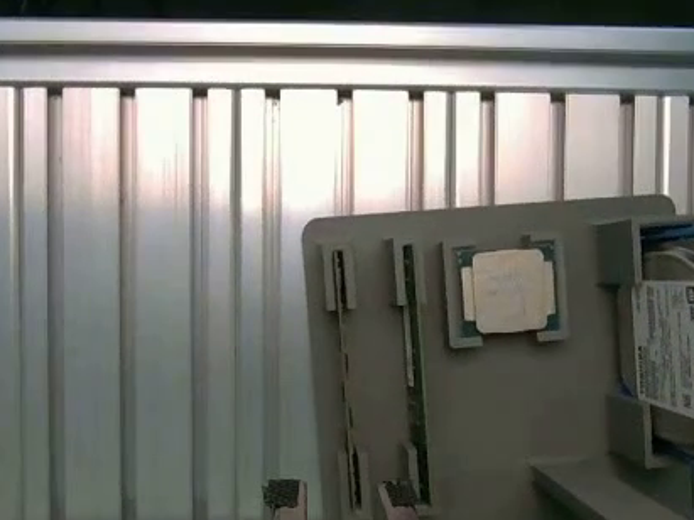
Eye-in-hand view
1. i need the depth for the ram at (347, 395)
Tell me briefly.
It's 356 mm away.
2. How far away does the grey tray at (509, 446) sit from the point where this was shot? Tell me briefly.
Looks like 367 mm.
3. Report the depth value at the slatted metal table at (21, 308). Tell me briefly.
The depth is 355 mm.
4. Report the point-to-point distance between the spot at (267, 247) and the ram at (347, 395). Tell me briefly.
They're about 92 mm apart.
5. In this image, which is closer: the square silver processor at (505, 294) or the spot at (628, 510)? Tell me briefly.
The closer one is the spot at (628, 510).
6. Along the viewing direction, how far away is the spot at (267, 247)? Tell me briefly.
I'd say 369 mm.
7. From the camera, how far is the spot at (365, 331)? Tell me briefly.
It's about 362 mm away.
